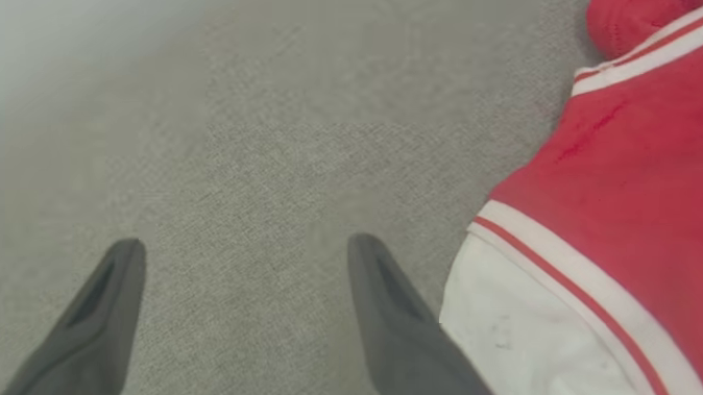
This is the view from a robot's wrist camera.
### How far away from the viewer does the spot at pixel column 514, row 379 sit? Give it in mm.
197

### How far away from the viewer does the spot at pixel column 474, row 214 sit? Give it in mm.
246

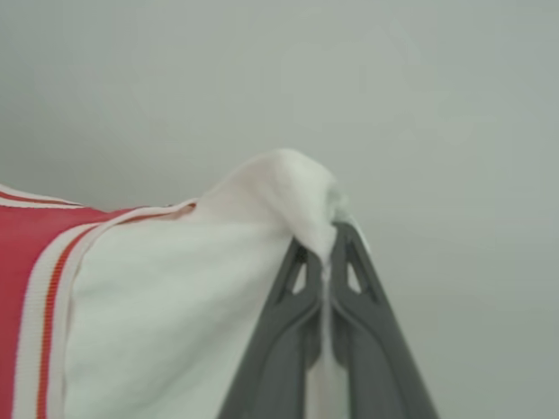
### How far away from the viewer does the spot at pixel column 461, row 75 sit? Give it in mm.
315

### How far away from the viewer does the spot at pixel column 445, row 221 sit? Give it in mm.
365

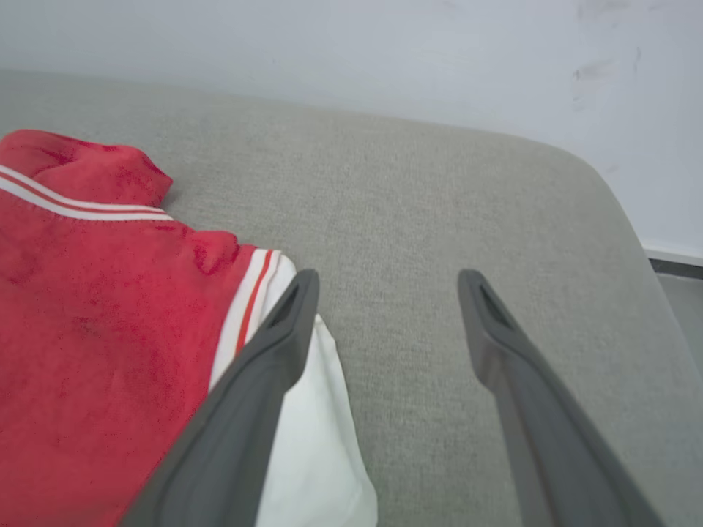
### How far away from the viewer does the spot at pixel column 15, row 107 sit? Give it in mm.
341

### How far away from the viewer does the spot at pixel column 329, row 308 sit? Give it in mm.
220

